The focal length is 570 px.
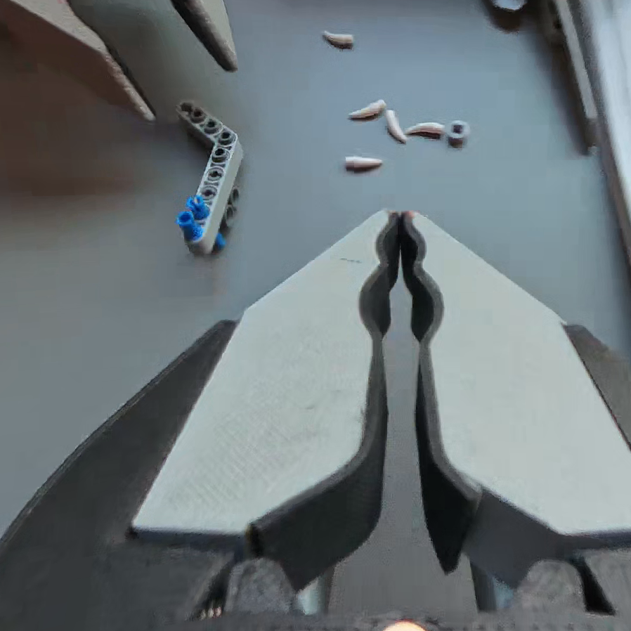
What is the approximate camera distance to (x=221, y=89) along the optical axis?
0.719 feet

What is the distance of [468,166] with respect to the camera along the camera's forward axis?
19.2 centimetres

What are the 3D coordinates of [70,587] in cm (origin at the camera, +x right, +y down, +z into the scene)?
(-2.4, 2.8, 6.6)

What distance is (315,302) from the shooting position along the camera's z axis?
0.336 ft

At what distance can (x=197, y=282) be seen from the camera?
20.2cm

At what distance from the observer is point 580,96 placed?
184mm

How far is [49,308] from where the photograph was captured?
0.211m

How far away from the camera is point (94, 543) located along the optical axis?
2.73 inches

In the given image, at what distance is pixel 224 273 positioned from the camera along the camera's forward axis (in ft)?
0.658

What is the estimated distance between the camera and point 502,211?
0.185m
